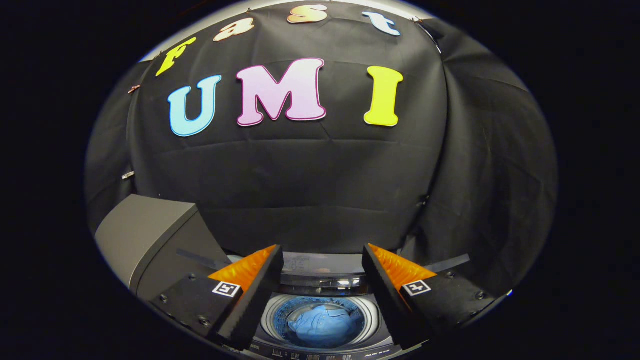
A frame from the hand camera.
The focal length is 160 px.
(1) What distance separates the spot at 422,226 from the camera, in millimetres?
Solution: Looks like 893 mm.
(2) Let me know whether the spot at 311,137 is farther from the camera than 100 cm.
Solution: no
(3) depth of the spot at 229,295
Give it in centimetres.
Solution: The spot at 229,295 sits about 5.6 cm away.
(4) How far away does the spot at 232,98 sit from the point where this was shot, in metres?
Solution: About 0.524 m from the camera.
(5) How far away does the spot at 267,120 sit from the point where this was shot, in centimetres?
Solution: 59.1 cm or so.
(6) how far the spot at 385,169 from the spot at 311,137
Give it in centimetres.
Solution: About 38.0 cm.
